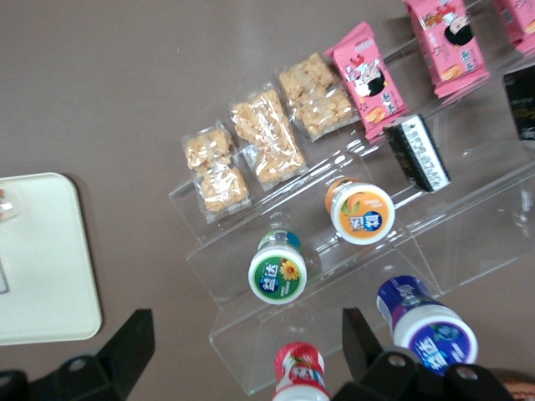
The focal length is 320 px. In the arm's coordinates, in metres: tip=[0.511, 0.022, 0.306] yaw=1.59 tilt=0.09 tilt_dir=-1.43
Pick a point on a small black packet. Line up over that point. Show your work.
Small black packet: pixel (413, 145)
Where the gripper would land: (285, 208)
Offset right in the image: about 0.130 m
Offset up in the image: about 0.081 m
Image right, in the arm's axes = (cos(yaw), sin(yaw)) = (cos(1.59), sin(1.59)) = (-0.019, 1.000)
Image up, in the arm's axes = (-sin(yaw), cos(yaw)) = (-1.000, -0.019)
Move = offset right * image right + offset up * image up = 0.130 * (-0.019, 1.000) + 0.081 * (-1.000, -0.019) = (-0.083, 0.128) m
Target = tip + move = (0.511, 0.022) + (-0.083, 0.128) = (0.428, 0.150) m
Length of the move = sqrt((-0.083)^2 + 0.128^2) = 0.153 m
Lined up already (within 0.02 m)? 0.153 >= 0.02, so no
